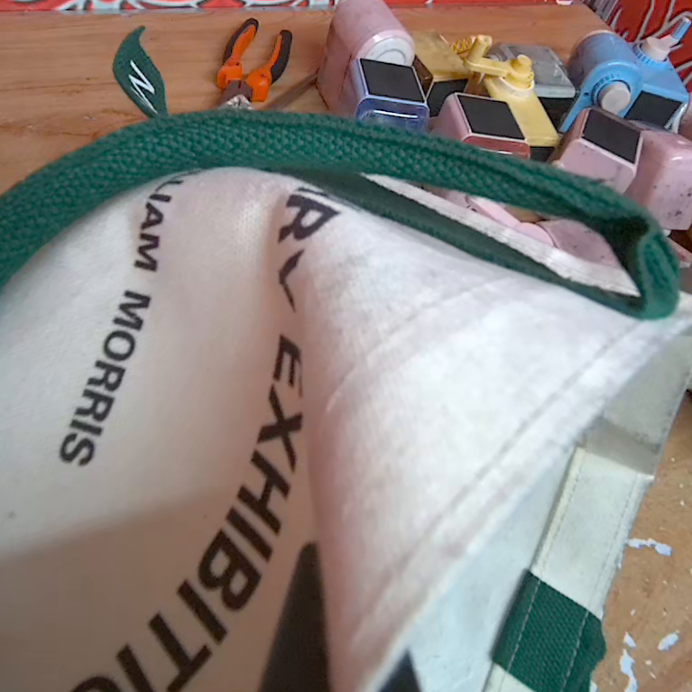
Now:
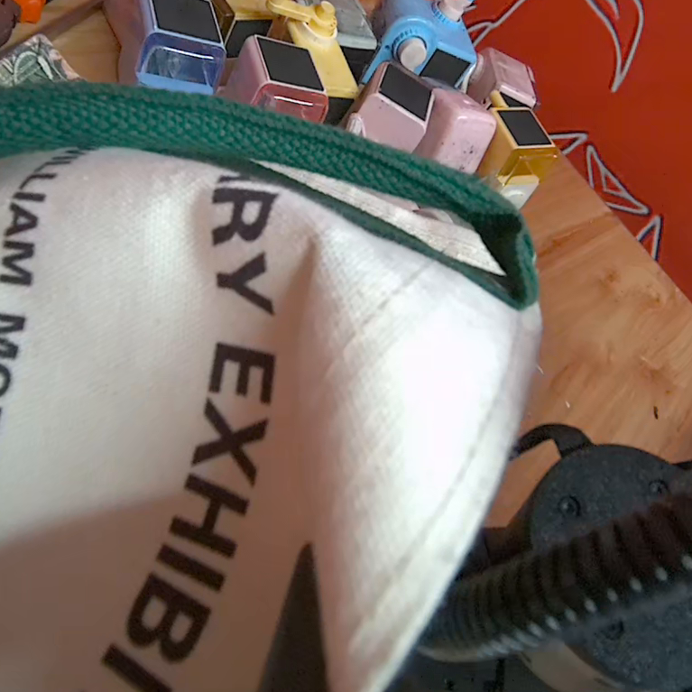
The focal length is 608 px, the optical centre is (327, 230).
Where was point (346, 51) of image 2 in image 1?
[545, 101]
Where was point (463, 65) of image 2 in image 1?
[673, 105]
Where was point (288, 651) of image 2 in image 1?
on the gripper
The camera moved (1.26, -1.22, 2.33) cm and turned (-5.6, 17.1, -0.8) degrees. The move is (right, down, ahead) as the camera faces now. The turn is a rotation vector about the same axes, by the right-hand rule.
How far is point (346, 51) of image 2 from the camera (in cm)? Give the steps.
In image 1: (545, 101)
Lens distortion: small, but non-square pixels can throw off triangulation
Estimated depth: about 53.8 cm
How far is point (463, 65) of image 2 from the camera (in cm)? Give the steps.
In image 1: (673, 105)
Lens distortion: small, but non-square pixels can throw off triangulation
Estimated depth: about 62.3 cm
